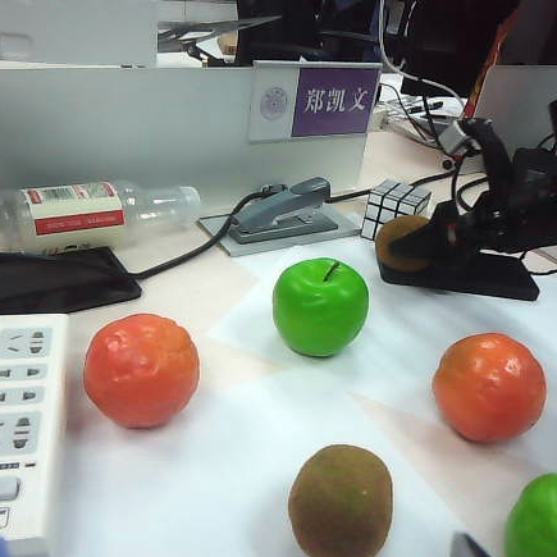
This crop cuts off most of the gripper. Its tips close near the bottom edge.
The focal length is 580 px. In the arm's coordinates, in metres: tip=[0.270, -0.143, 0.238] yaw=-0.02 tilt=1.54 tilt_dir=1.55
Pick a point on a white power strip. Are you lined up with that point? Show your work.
White power strip: at (3, 476)
Where the gripper would land if lowered straight down: below the picture
Offset right in the picture ≈ -0.133 m
Offset up in the picture ≈ 0.159 m
Picture right, in the arm's axes = (cos(yaw), sin(yaw)) = (cos(-0.02), sin(-0.02)) = (1.000, -0.020)
Picture up, in the arm's axes = (-sin(yaw), cos(yaw)) = (0.020, 1.000)
Move = offset right · picture right + offset up · picture up = -0.133 · (1.000, -0.020) + 0.159 · (0.020, 1.000) = (-0.130, 0.162) m
New position = tip + move = (0.270, -0.143) + (-0.130, 0.162) = (0.140, 0.019) m
Length of the move = √((-0.130)² + 0.162²) = 0.208 m
Lined up (within 0.02 m)? 0.208 ≥ 0.02, so no
